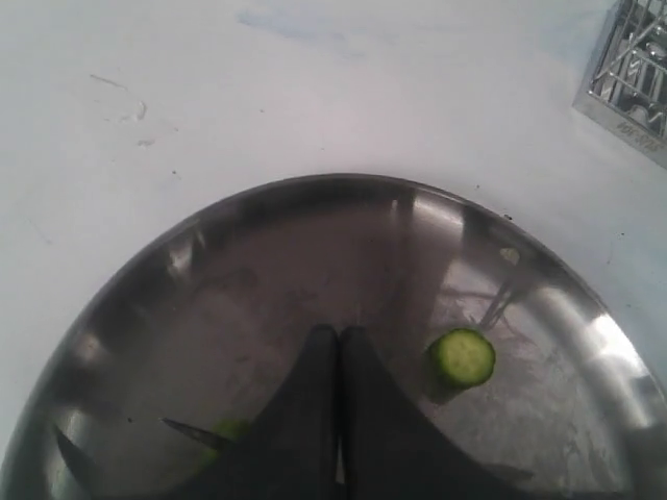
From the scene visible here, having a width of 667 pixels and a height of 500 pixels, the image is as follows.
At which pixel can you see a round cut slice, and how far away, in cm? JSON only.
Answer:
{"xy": [461, 357], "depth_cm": 21.5}

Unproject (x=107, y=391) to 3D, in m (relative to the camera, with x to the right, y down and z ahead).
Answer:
(-0.077, 0.057, 0.179)

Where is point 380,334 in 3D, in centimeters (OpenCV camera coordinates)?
(2.1, 4.7, 22.2)

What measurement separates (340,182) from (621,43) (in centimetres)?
29.6

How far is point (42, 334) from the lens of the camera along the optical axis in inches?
7.50

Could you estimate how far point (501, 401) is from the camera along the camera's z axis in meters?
0.231

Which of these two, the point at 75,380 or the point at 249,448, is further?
the point at 75,380

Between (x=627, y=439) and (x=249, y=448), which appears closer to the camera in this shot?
(x=249, y=448)

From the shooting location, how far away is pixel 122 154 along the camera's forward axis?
230 millimetres

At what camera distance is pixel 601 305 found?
0.836ft

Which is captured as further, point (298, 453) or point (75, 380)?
point (75, 380)

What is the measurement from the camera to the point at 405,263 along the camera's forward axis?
24.4cm

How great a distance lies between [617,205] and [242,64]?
0.238 m

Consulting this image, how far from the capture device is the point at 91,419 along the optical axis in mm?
174

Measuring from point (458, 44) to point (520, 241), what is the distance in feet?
0.523

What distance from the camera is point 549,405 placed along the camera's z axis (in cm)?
23.5

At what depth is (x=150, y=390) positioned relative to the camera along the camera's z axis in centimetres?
18.3

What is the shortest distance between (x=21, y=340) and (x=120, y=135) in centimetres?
9.6
